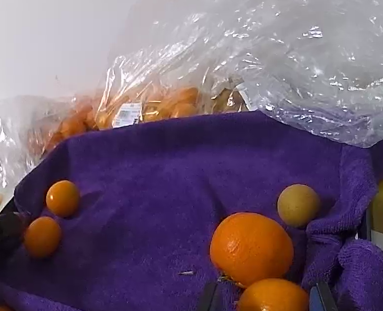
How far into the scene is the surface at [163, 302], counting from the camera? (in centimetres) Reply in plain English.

The camera sees the surface at [163, 302] at a depth of 16.5 centimeters.

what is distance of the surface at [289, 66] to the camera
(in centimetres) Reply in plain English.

Along the camera's viewing axis, the surface at [289, 66] is 27.2 centimeters out.

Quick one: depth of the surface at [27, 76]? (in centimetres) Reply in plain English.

From the lens, the surface at [27, 76] is about 58.7 centimeters away.

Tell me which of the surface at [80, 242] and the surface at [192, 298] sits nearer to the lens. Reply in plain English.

The nearer to the camera, of the surface at [80, 242] and the surface at [192, 298], is the surface at [192, 298].

